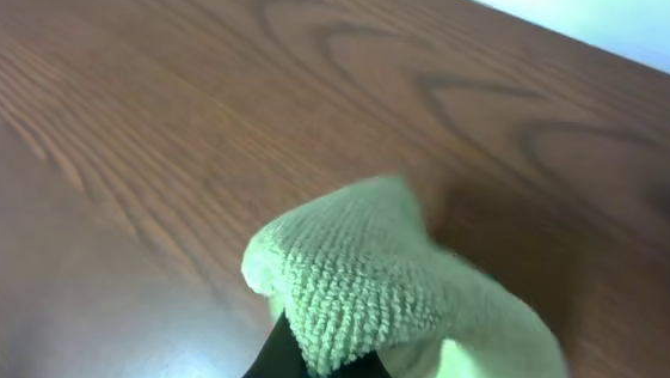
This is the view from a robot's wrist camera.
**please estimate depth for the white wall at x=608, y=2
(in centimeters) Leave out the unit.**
32.6

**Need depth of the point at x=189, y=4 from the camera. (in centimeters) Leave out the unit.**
41.0

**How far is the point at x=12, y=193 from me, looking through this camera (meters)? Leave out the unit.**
0.356

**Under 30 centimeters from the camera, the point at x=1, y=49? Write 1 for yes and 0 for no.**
0

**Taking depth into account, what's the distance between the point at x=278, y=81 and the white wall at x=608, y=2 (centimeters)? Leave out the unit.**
28.7

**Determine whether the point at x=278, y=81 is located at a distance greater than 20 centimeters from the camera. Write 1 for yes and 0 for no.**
1

